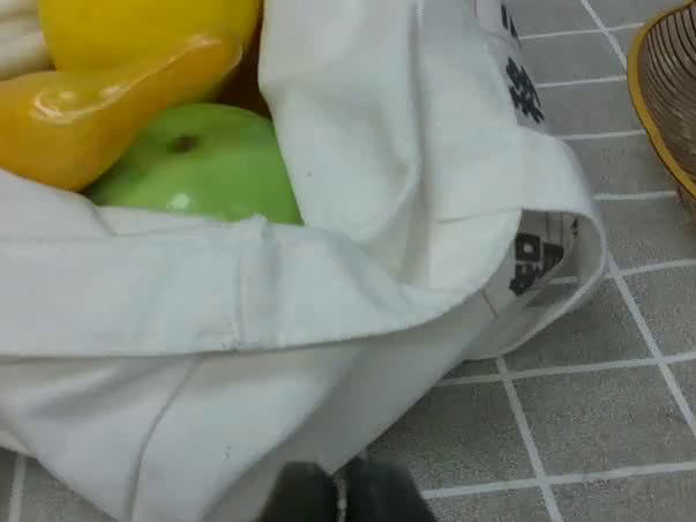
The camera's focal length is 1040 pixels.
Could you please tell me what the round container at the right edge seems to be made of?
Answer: It seems to be made of thin metal wire with a gold-coloured rim.
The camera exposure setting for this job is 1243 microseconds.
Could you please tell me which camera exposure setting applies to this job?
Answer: The camera exposure is set to 1243 microseconds.
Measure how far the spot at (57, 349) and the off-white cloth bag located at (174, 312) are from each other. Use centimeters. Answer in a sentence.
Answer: In the real scene, the spot at (57, 349) and the off-white cloth bag located at (174, 312) are separated by 2.6 cm, point to point.
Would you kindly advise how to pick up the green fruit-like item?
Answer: Approach it from above through the opening and grip its rounded sides gently, taking care not to catch the surrounding fabric.
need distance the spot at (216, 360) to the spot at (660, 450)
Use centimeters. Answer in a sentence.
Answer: In the real scene, the spot at (216, 360) and the spot at (660, 450) are separated by 13.5 cm, point to point.
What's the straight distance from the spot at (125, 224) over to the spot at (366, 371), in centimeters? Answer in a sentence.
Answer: The Euclidean distance from the spot at (125, 224) to the spot at (366, 371) measures 6.8 cm.
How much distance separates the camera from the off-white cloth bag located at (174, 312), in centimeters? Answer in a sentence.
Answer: Seen from the camera, the off-white cloth bag located at (174, 312) lies at a depth of 22.1 cm.
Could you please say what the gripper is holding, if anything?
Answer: Nothing appears to be held.
